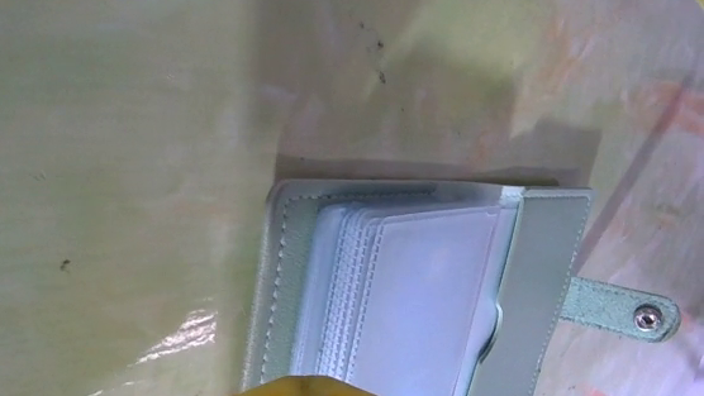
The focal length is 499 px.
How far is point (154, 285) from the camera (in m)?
0.09
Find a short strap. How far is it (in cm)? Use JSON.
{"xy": [596, 306], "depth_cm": 21.9}
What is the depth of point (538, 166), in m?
0.18
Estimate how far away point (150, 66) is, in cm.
8.2
